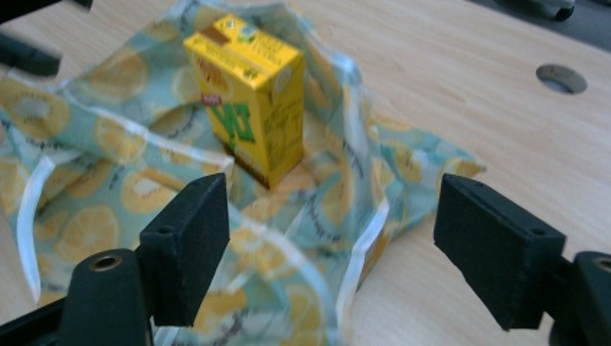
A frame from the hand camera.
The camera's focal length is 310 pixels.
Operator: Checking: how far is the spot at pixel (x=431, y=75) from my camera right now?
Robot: ~33.4 cm
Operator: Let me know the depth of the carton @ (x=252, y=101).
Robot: ~17.7 cm
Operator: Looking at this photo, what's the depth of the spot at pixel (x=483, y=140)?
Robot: ~28.4 cm
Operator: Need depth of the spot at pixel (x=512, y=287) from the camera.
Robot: ~7.0 cm
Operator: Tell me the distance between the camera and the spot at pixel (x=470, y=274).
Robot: ~8.5 cm
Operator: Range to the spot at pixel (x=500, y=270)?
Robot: ~7.4 cm
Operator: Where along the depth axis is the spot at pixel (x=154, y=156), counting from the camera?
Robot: ~22.6 cm
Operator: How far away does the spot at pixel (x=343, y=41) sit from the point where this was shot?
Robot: ~36.8 cm
